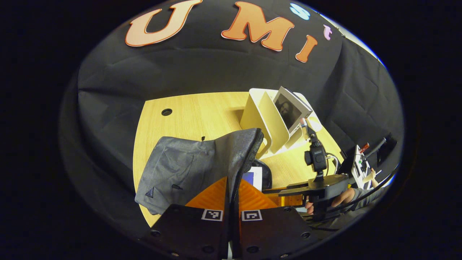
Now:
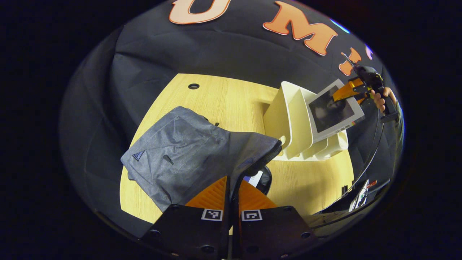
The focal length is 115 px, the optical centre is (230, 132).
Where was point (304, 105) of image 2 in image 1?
[273, 105]
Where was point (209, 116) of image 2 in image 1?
[192, 137]
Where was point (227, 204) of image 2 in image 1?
on the gripper
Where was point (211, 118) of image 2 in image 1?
[195, 138]
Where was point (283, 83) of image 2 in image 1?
[250, 90]
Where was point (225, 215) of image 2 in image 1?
on the gripper
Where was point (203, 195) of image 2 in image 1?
on the gripper
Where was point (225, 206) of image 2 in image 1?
on the gripper
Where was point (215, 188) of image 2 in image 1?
on the gripper
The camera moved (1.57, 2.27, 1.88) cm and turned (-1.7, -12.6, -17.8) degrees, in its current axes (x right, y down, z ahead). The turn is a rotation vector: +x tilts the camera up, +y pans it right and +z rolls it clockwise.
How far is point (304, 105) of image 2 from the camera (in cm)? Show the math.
In image 1: (273, 105)
Lens distortion: too large to triangulate
Estimated depth ~ 15.3 cm
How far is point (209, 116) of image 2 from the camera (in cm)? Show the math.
In image 1: (192, 137)
Lens distortion: small
Corrected for the turn = (192, 137) rotated by (1.7, 12.6, 17.8) degrees = (219, 126)
Parallax in x = 219 - 209 = 10 px
Pixels from centre = 219 - 230 = -11 px
Depth = (focal length * move right - pixels from centre * move ahead) / parallax = (115 * 1.57 - (-11) * 1.88) / 10 = (180.55 - (-20.68)) / 10 = 201.23 / 10 = 20.1 cm
